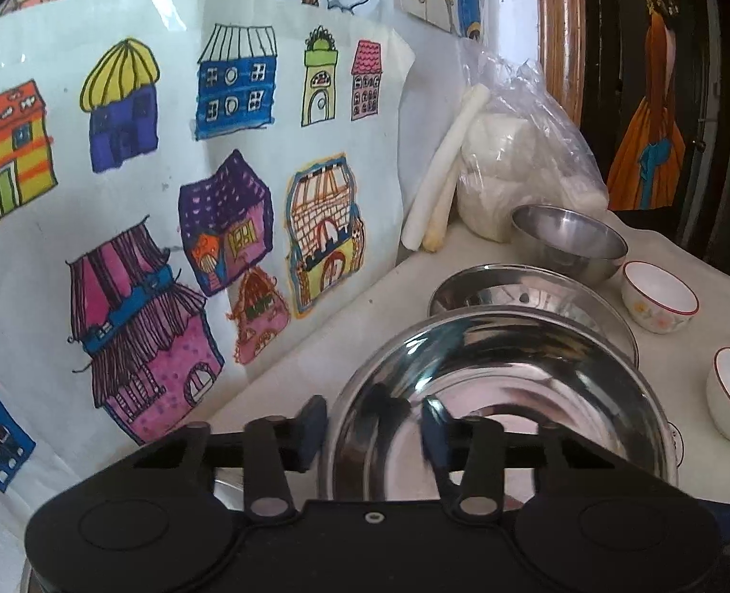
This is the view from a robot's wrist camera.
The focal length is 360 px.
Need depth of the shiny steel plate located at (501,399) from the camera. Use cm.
17.9 centimeters
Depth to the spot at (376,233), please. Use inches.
11.8 inches
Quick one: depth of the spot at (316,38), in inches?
7.0 inches
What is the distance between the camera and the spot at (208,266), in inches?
6.8 inches
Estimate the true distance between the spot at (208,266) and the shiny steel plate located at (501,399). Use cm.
17.2 centimeters
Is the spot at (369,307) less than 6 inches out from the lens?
no
